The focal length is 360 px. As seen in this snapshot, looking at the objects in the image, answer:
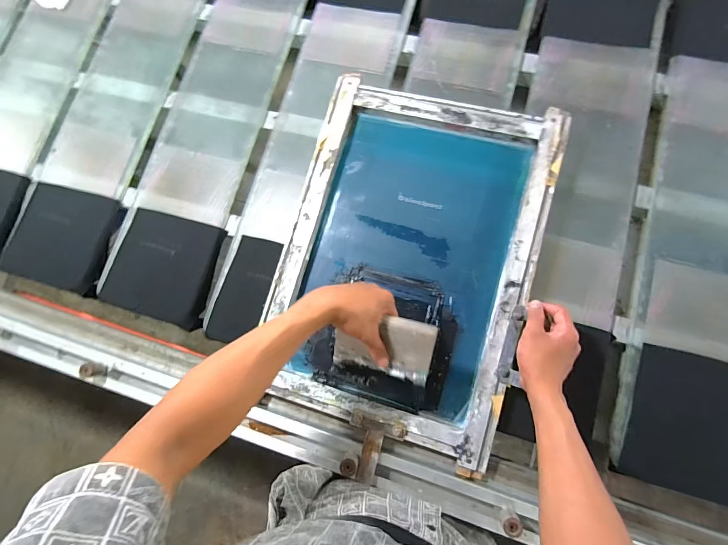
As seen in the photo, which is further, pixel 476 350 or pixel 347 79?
pixel 347 79

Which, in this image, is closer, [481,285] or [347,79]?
[481,285]

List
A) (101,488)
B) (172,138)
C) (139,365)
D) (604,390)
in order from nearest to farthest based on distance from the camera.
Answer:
(101,488), (604,390), (139,365), (172,138)

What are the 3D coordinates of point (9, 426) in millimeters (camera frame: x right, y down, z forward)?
(-1307, 569, 1316)

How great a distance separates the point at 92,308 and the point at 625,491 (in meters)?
2.055

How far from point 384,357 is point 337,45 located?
0.596 meters

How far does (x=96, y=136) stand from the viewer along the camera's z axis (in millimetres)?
723

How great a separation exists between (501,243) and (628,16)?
1.613 ft

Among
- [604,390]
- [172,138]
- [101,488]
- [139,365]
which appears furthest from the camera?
[172,138]

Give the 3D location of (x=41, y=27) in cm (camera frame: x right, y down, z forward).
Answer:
(-71.1, -54.0, 78.5)

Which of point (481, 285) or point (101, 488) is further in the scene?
point (481, 285)

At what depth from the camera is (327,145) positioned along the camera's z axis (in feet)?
1.997

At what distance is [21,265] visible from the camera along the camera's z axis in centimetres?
67.2

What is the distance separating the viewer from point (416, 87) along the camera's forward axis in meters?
0.661

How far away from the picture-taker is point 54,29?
779 millimetres

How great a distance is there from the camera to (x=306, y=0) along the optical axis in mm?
725

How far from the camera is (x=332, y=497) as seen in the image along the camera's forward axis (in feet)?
1.515

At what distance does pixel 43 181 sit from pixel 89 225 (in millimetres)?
144

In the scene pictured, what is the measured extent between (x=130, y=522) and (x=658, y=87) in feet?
2.892

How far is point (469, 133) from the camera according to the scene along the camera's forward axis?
23.19 inches

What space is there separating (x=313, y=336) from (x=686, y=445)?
1.984 ft

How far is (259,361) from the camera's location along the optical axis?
36.8cm

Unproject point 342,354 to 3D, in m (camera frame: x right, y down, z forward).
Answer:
(-0.030, 0.113, 0.493)
